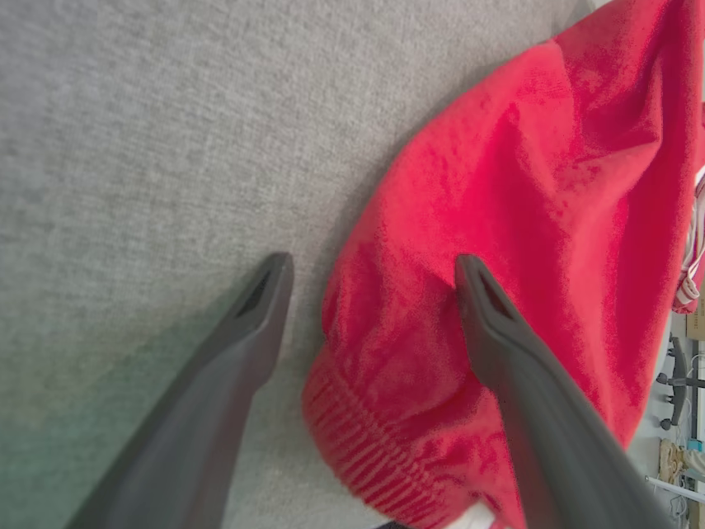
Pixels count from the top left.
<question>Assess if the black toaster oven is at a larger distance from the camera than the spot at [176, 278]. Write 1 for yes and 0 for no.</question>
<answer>Not in the image.</answer>
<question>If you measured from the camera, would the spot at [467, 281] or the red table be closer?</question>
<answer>No red table in view.</answer>
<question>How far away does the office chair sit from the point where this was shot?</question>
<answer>229.1 cm.</answer>
